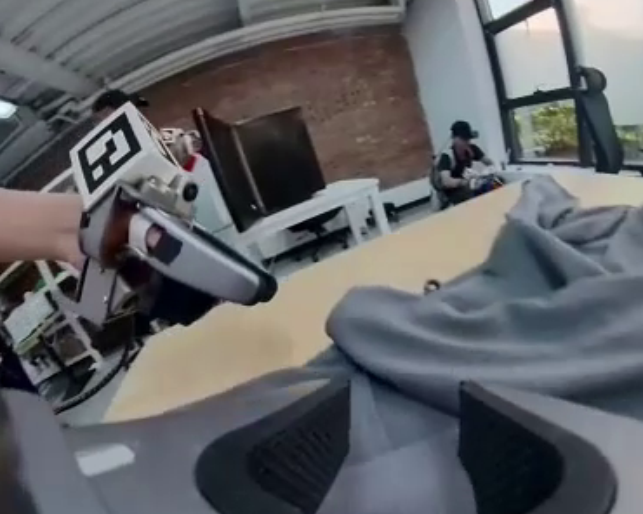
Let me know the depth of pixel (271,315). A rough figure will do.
About 15in from the camera.
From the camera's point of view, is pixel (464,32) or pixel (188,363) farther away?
The farther one is pixel (464,32).
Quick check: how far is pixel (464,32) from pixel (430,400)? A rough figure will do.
Roughly 118in in a straight line.
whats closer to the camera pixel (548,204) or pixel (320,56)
I'd say pixel (548,204).
